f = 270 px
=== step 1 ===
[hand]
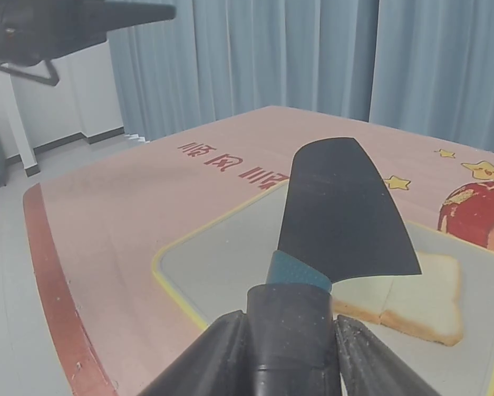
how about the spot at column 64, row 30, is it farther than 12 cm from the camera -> Yes
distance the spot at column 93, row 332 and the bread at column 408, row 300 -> About 21.6 cm
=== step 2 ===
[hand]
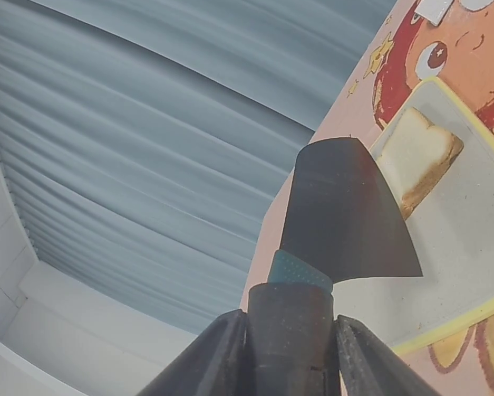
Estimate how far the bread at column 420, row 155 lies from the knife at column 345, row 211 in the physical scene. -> About 7.7 cm
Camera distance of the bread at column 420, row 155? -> About 15.0 cm
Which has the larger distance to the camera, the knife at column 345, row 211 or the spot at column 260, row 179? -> The spot at column 260, row 179
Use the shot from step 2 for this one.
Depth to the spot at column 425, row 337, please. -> About 10.7 cm
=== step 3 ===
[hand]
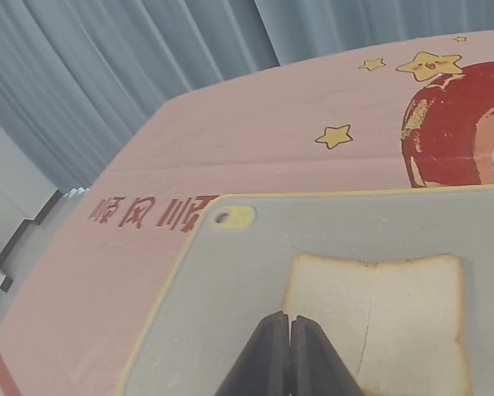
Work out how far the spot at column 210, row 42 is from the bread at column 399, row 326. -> About 109.8 cm
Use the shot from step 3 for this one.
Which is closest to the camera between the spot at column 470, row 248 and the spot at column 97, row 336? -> The spot at column 470, row 248
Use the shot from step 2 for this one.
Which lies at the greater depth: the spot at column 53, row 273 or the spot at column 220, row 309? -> The spot at column 53, row 273
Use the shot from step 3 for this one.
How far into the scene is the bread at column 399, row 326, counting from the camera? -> About 11.5 cm
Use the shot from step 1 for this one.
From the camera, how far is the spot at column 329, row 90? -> About 108.5 cm
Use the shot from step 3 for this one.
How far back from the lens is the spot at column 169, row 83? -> About 125.4 cm
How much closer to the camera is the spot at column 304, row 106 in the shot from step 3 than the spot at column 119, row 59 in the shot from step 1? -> 224.2 cm
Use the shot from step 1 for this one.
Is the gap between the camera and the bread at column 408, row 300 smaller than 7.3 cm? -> No
